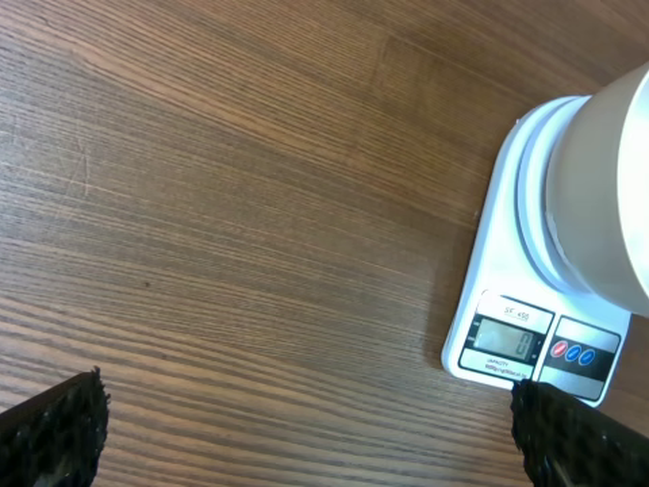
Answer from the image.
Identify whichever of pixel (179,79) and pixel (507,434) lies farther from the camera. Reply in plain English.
Seen from the camera, of pixel (179,79) and pixel (507,434) the further one is pixel (507,434).
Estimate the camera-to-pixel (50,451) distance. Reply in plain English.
Pixel (50,451) is at a depth of 0.077 m.
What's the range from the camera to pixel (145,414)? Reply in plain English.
The camera sees pixel (145,414) at a depth of 0.234 m.
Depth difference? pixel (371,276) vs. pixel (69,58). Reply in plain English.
The depth gap between pixel (69,58) and the farther pixel (371,276) is 0.061 m.
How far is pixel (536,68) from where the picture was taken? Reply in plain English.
In camera coordinates, pixel (536,68) has a depth of 0.334 m.
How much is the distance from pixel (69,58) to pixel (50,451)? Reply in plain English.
Straight-line distance, pixel (69,58) to pixel (50,451): 0.212 m.
